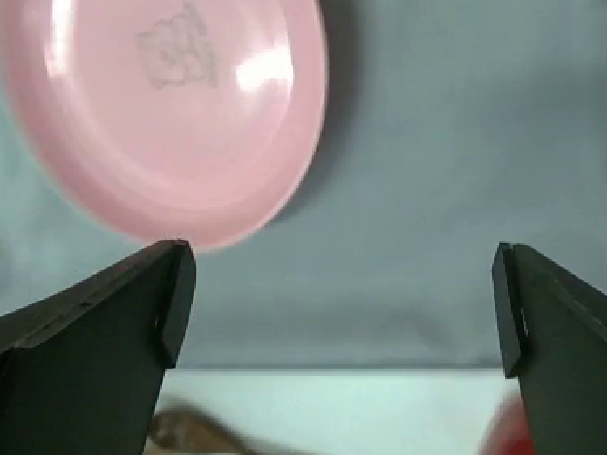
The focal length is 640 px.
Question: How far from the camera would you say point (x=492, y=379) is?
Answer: 31.7 cm

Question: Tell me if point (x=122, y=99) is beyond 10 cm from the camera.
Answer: Yes

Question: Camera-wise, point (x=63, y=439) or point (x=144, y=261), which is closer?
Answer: Point (x=63, y=439)

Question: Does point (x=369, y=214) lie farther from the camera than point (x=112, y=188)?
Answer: No

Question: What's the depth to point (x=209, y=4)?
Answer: 31.6 cm

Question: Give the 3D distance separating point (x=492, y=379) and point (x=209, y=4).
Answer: 23.6 cm

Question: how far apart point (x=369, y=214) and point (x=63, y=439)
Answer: 23.0 cm

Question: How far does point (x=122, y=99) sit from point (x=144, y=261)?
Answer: 25.0 cm

